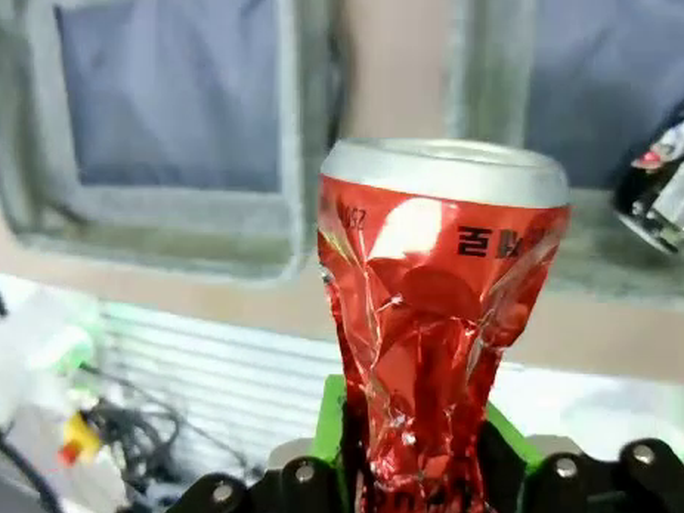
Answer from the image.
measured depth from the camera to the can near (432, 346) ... 3.9 in.
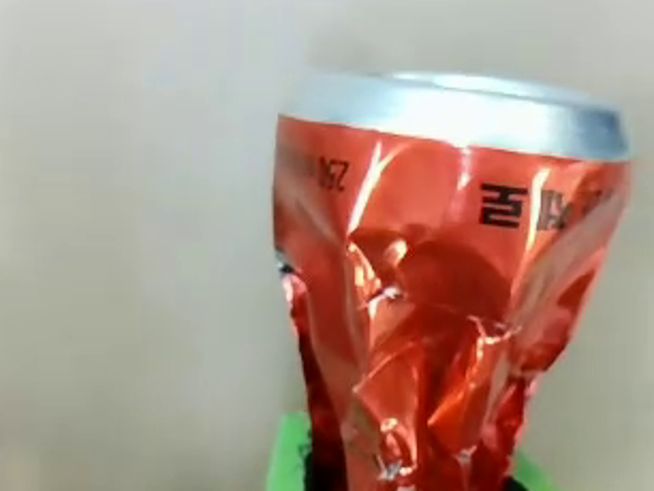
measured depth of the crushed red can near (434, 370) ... 3.9 in.
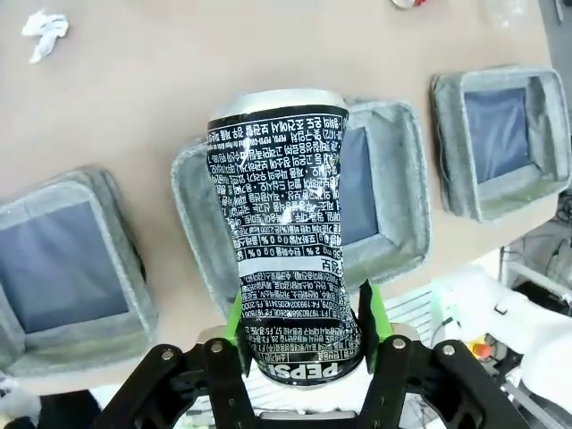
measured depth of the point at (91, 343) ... 14.7 in.
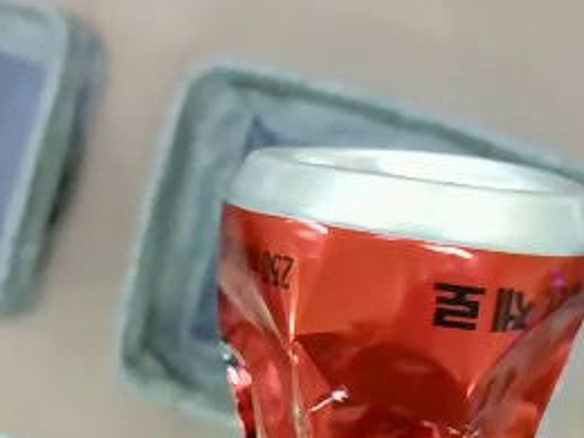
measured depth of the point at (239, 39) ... 23.1 in.
